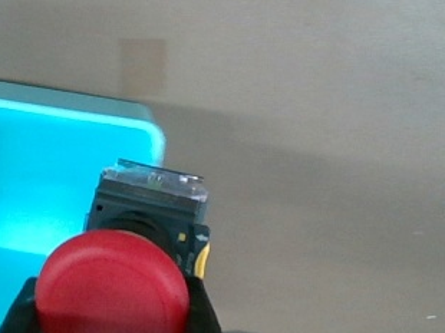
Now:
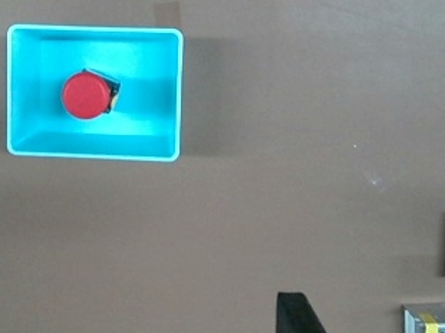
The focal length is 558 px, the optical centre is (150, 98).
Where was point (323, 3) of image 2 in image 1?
[421, 75]
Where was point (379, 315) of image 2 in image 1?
out of view
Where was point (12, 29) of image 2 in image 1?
out of view
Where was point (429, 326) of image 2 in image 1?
out of view
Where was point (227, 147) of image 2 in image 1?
[217, 291]
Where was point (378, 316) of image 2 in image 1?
out of view
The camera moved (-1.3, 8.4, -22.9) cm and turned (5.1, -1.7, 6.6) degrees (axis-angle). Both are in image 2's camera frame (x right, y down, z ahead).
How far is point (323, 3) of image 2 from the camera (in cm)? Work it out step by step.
Match in image 1: (421, 75)
Lens distortion: small
Without the rotation = (421, 75) rotated by (-5.1, 1.7, -6.6) degrees = (439, 92)
Shift in x = 439 - 323 = 116 px
Pixels from centre = 439 - 150 = 289 px
Depth = (focal length * move right - pixels from centre * move ahead) / shift = (558 * (-1.3) - 289 * (-22.9)) / 116 = (-725.4 - (-6618.1)) / 116 = 5892.7 / 116 = 50.8 cm
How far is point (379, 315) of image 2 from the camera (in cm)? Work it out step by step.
Match in image 1: out of view, so can't triangulate
Estimated depth ≈ 53.8 cm
